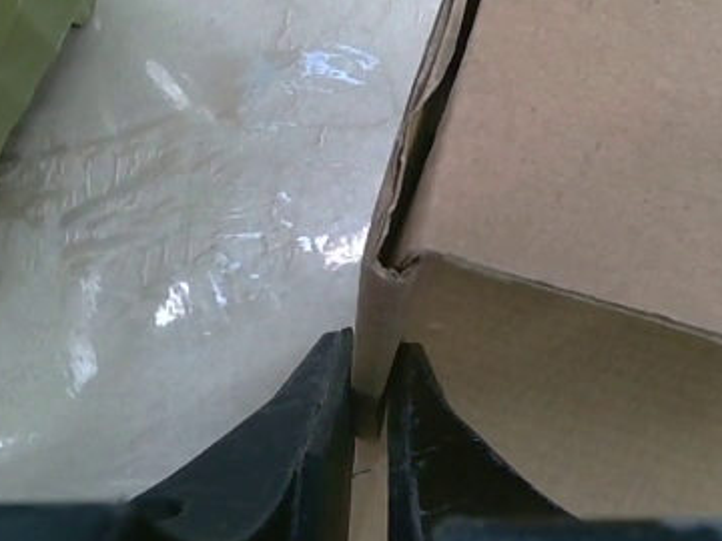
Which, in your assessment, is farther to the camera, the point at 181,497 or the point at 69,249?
the point at 69,249

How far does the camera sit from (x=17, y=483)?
9.36 inches

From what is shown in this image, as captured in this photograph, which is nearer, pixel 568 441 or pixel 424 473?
pixel 424 473

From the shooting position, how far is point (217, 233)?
24.3 cm

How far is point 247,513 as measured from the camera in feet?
0.242

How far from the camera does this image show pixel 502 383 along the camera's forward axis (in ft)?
0.567

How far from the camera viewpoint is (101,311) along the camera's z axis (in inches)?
9.50

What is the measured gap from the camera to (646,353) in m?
0.175

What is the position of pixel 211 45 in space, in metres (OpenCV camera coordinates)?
(-0.047, -0.071, 0.247)

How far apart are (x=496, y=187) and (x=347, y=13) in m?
0.190

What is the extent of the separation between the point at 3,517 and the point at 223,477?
0.170ft

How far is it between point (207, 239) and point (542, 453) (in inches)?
4.83

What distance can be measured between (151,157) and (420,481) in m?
0.185

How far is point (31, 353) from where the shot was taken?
24.0 cm

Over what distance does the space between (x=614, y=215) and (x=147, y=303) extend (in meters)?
0.190

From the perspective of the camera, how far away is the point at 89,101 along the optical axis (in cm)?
24.5

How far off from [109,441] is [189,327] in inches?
1.59

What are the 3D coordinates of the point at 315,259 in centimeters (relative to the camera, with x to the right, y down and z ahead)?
(-1.4, -0.4, 24.3)

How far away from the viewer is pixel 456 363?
0.177 meters

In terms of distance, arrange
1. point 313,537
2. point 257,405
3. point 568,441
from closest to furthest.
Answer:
point 313,537
point 568,441
point 257,405

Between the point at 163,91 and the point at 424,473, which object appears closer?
the point at 424,473

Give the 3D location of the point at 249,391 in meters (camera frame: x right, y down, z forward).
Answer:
(-0.033, 0.036, 0.240)

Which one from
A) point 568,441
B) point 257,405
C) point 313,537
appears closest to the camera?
point 313,537
